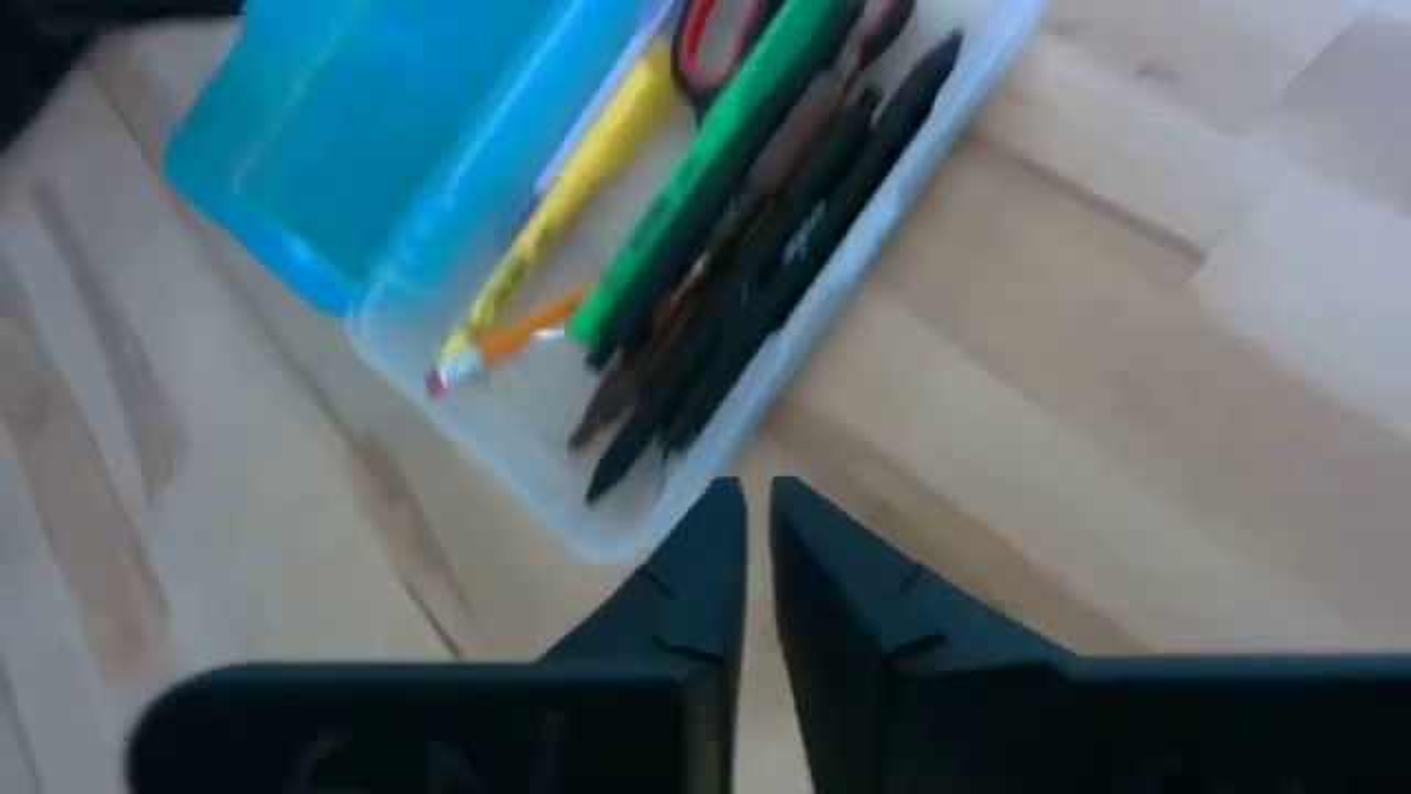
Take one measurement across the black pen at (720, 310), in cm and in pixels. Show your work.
Real size ≈ 14.1 cm
Endpoints: (587, 497), (876, 94)
Apparent size = √((876 - 587)² + (497 - 94)²) = 496 px
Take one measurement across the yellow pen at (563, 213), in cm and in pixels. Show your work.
Real size ≈ 11.8 cm
Endpoints: (473, 343), (669, 63)
Apparent size = √((669 - 473)² + (343 - 63)²) = 342 px
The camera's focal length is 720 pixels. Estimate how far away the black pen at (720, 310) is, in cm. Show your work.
Depth = focal length × real size / apparent size = 720 × 14.1 / 496 = 20.5 cm
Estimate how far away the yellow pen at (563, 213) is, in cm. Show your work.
Depth = focal length × real size / apparent size = 720 × 11.8 / 342 = 24.8 cm
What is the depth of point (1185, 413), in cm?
17.5
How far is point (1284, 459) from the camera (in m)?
0.166
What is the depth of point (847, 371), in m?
0.208
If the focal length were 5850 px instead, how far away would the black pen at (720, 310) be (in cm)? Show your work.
Depth = focal length × real size / apparent size = 5850 × 14.1 / 496 = 166.3 cm
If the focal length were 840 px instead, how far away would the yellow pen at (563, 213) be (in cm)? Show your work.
Depth = focal length × real size / apparent size = 840 × 11.8 / 342 = 29.0 cm
